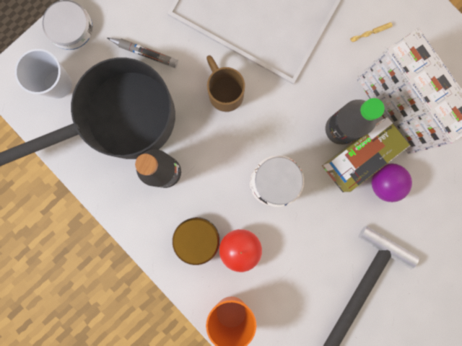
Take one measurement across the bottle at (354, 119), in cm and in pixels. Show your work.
Actual size ≈ 5.6 cm
Endpoints: (344, 106), (365, 134)
Apparent size = √((365 - 344)² + (134 - 106)²) = 35 px
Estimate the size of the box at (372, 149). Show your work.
Actual size ≈ 14.0 cm
Endpoints: (334, 180), (398, 130)
Apparent size = √((398 - 334)² + (180 - 130)²) = 81 px
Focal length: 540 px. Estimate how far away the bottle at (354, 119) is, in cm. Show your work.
Depth = focal length · actual size / apparent size = 540 · 5.6 / 35 = 86.4 cm
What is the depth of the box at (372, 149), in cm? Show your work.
Depth = focal length · actual size / apparent size = 540 · 14.0 / 81 = 93.3 cm
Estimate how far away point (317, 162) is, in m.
1.006
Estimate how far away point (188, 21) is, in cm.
100.7
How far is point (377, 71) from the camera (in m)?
0.897
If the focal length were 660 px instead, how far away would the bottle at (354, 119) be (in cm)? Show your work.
Depth = focal length · actual size / apparent size = 660 · 5.6 / 35 = 105.6 cm
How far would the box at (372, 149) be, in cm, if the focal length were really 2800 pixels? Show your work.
Depth = focal length · actual size / apparent size = 2800 · 14.0 / 81 = 484.0 cm
